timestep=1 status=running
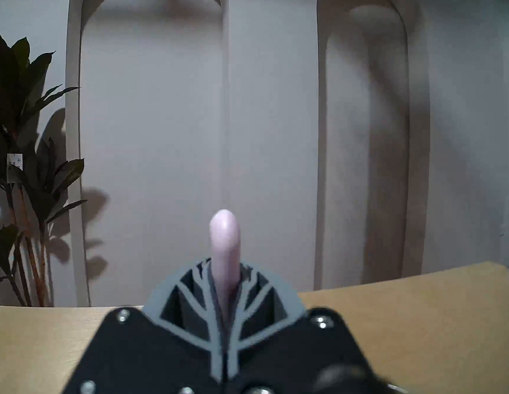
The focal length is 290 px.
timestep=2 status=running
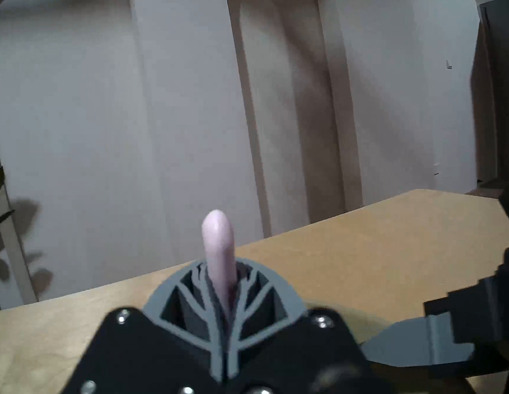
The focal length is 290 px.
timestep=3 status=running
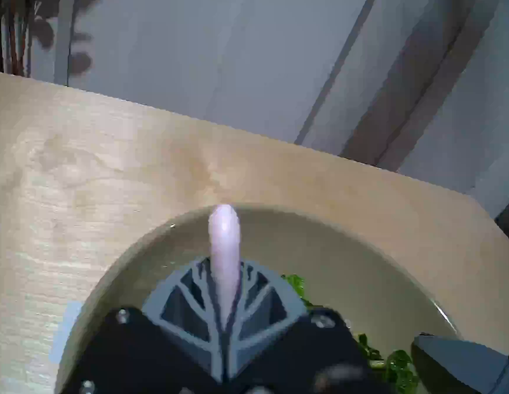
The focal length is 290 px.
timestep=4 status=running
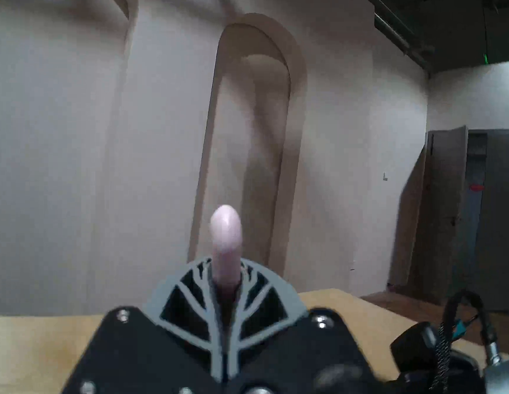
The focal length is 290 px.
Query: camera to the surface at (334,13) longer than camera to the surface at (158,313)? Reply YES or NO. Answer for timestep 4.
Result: YES
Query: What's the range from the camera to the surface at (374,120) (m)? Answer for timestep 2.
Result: 2.21 m
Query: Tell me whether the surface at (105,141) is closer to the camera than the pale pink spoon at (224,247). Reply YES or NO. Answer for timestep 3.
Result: NO
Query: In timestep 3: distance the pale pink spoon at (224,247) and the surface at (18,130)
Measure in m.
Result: 0.31 m
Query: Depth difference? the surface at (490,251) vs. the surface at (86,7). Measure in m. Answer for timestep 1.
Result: 0.90 m
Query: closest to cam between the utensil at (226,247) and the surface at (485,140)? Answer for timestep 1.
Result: the utensil at (226,247)
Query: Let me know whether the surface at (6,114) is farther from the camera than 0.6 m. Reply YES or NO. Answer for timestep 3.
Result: NO
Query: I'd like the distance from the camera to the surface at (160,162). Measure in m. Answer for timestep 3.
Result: 0.32 m
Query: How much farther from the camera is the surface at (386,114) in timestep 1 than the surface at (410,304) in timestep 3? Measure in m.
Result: 1.88 m
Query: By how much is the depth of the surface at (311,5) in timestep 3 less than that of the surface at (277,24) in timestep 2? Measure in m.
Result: 0.60 m
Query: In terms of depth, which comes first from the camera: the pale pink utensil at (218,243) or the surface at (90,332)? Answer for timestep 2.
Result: the pale pink utensil at (218,243)
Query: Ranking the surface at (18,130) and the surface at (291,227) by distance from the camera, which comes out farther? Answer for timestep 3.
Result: the surface at (18,130)
